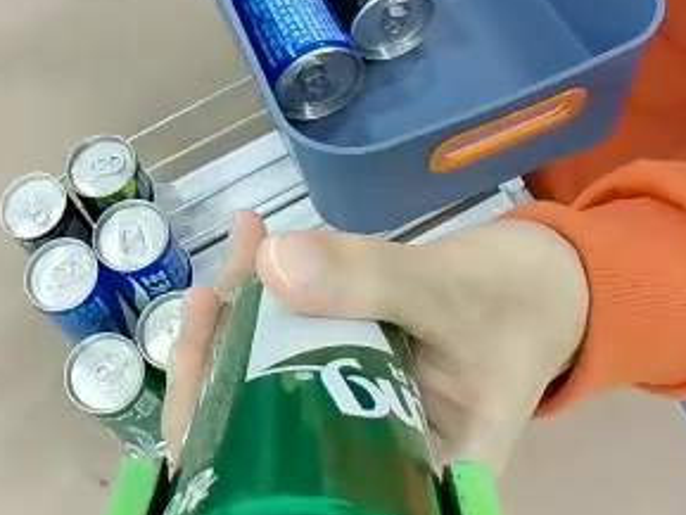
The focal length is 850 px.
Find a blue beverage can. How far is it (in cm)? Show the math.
Location: (70, 285)
Opposite edges: (33, 304), (110, 278)
Size in pixels = √((110 - 33)² + (304 - 278)²) = 81 px
Real size ≈ 5.4 cm
Depth = focal length · real size / size in pixels = 850 · 5.4 / 81 = 56.7 cm
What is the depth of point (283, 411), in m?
0.13
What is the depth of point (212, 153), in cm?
73.4
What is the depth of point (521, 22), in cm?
47.4
